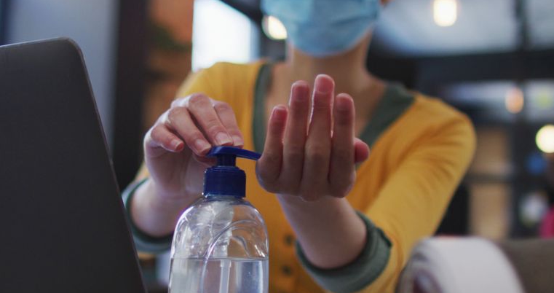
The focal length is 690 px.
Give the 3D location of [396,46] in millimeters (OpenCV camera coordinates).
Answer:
(1422, -1194, 8336)

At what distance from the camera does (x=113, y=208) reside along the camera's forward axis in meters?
0.55

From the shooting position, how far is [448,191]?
124 centimetres

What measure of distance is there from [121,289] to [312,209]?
0.27 m

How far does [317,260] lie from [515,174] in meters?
9.57

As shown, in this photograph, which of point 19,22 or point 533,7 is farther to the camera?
point 533,7

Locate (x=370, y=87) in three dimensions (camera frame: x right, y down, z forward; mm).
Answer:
(175, -111, 1302)

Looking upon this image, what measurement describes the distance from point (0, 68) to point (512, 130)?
11.1 meters

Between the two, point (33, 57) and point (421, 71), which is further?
point (421, 71)

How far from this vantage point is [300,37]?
134cm

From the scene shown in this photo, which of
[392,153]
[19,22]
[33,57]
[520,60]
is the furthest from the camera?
[520,60]

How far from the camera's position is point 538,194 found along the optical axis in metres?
9.48

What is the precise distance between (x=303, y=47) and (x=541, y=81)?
7787 mm

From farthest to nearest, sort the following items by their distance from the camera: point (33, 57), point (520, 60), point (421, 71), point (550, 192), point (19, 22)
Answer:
point (421, 71), point (520, 60), point (550, 192), point (19, 22), point (33, 57)

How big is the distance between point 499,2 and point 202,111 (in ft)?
22.0

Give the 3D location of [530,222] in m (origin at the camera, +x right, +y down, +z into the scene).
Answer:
(3.44, 1.04, 9.52)

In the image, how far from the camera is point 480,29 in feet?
25.0

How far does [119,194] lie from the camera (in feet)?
1.80

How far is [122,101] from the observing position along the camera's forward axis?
3.53 metres

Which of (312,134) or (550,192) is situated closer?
(312,134)

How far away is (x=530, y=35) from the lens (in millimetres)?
7914

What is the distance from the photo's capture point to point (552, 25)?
297 inches

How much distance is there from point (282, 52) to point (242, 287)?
19.2ft
